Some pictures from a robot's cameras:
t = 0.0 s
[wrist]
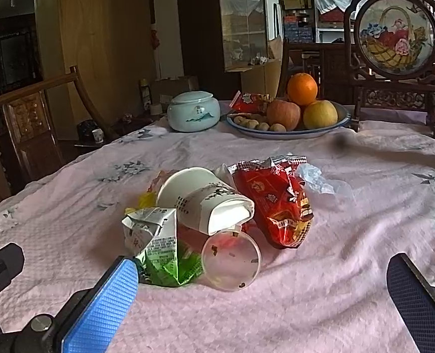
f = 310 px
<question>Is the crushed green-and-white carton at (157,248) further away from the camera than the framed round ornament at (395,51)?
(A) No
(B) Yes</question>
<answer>A</answer>
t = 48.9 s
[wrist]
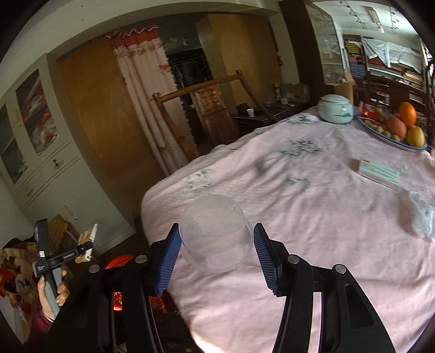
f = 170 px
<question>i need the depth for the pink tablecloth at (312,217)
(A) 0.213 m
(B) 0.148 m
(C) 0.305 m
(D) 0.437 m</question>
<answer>A</answer>
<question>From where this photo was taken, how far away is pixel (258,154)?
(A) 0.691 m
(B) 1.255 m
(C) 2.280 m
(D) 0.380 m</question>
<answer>D</answer>
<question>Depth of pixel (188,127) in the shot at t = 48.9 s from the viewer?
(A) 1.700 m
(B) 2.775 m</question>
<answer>A</answer>
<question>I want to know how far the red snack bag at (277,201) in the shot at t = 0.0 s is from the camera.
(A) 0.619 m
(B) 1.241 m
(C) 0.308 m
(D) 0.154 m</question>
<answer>C</answer>
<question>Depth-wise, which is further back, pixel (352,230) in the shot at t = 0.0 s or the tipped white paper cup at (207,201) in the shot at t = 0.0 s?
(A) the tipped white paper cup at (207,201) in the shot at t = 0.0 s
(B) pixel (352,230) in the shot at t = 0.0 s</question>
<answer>B</answer>
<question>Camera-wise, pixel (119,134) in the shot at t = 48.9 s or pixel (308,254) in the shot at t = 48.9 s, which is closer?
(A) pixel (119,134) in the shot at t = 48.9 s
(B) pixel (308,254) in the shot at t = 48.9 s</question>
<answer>B</answer>
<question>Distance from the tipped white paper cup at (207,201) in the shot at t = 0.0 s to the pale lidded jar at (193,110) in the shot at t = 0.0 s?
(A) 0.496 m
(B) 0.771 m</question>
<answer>A</answer>
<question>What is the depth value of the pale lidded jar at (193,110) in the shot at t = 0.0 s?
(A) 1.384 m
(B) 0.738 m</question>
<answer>B</answer>
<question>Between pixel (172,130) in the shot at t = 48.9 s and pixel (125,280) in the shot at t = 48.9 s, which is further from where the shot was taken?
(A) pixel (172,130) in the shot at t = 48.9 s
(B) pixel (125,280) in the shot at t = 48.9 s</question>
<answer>A</answer>
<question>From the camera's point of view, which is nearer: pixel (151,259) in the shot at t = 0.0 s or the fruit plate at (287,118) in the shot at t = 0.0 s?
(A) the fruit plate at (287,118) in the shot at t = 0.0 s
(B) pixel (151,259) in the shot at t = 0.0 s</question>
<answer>B</answer>
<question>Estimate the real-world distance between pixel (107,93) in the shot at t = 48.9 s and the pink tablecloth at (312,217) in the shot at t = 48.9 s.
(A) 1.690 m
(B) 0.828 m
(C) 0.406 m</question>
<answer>A</answer>
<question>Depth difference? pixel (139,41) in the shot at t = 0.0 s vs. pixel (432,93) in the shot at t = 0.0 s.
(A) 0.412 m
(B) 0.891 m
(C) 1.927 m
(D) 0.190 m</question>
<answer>C</answer>
